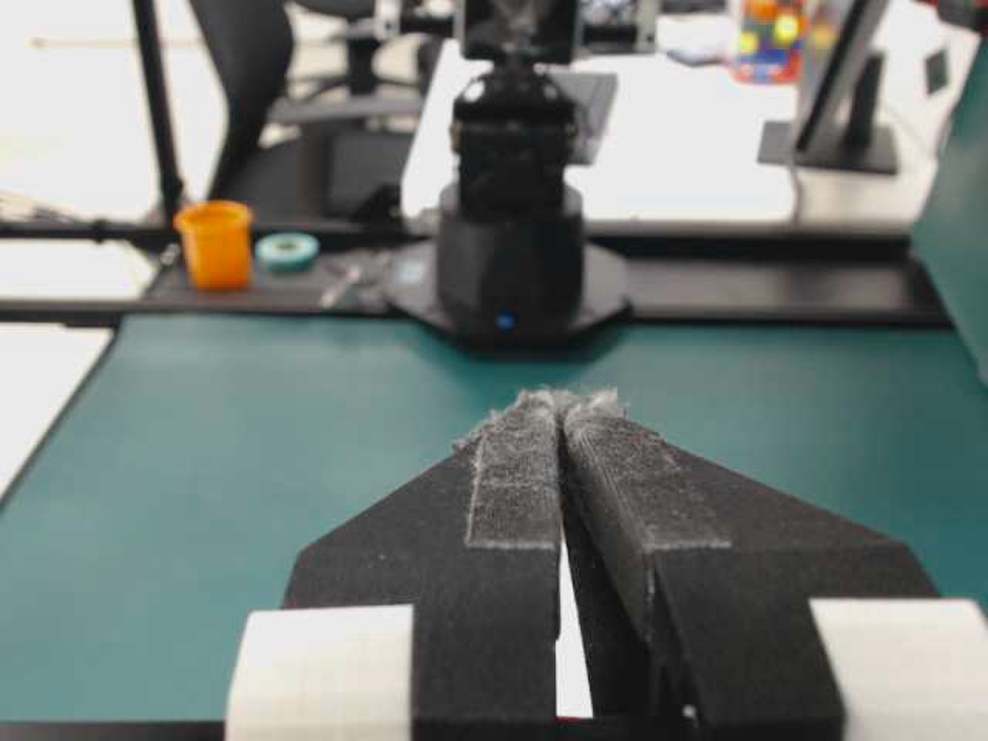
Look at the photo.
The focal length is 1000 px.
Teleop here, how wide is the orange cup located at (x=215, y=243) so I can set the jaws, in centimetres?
6.0 cm
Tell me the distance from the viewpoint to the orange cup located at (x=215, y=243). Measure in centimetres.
85.6 cm
